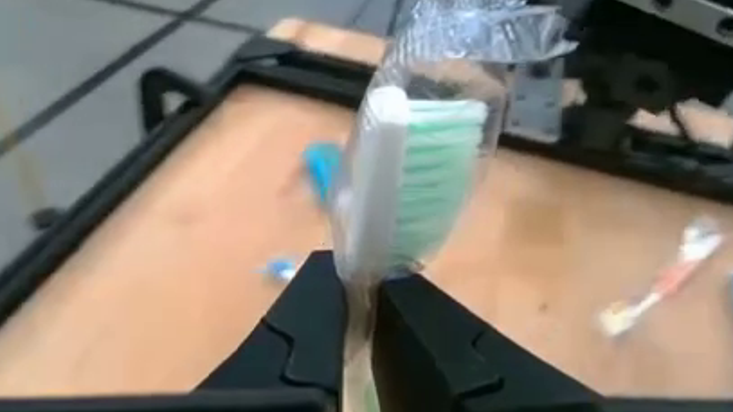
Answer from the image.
What's the z-distance of the spot at x=105, y=119 from the camera, in mm? Roughly is fine. Answer: 1948mm
How far away does the wrapped green toothbrush at x=413, y=175 sit from the point where this was shot, in mm? Roughly is fine. Answer: 86mm
distance camera the spot at x=222, y=195
[mm] Roughly is fine. Answer: 480mm
What's the depth of the spot at x=224, y=22 in this frame, in mm? Roughly is fine. Answer: 2592mm
how far away is the spot at x=654, y=94 from the camera in this shot
[mm] Roughly is fine. Answer: 218mm
depth from camera for the spot at x=570, y=362
[mm] Roughly is fine. Answer: 404mm
